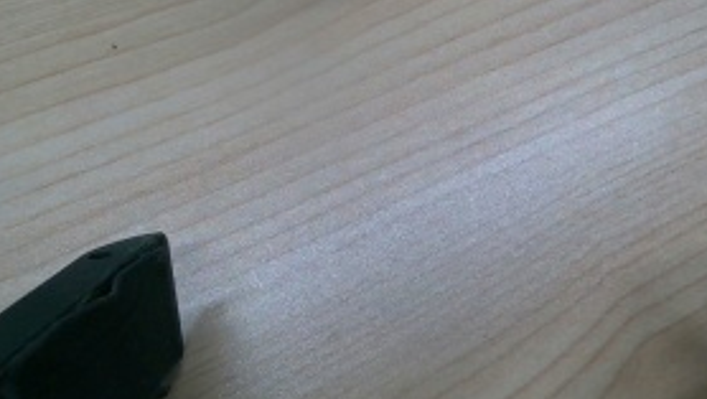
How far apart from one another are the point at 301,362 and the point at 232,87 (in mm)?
63

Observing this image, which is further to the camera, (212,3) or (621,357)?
(212,3)

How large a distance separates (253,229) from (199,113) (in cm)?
3.2

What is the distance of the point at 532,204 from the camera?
0.107 metres

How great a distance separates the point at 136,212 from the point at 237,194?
0.066 ft

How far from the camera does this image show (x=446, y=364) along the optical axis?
0.094 meters

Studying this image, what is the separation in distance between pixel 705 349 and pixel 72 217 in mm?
121

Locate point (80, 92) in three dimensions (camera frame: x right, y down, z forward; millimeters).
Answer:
(-60, -24, 127)

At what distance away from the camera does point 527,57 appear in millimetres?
125

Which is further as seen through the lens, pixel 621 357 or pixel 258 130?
pixel 258 130

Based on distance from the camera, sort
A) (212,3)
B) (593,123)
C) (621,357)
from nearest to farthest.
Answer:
(621,357)
(593,123)
(212,3)

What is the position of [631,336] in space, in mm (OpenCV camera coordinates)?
(49, 24, 93)

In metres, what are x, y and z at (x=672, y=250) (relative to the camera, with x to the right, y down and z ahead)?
(0.061, 0.010, 0.101)

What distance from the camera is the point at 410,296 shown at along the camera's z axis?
10.0 centimetres

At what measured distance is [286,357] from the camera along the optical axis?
96 mm

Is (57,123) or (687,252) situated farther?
(57,123)

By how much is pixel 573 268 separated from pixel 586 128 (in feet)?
0.107

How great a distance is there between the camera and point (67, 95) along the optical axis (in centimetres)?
12.7

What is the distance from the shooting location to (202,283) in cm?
10.4

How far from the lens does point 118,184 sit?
11.5 cm

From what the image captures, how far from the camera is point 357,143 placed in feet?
0.382

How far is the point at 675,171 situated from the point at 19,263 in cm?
13.0

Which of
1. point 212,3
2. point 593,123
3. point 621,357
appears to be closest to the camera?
point 621,357
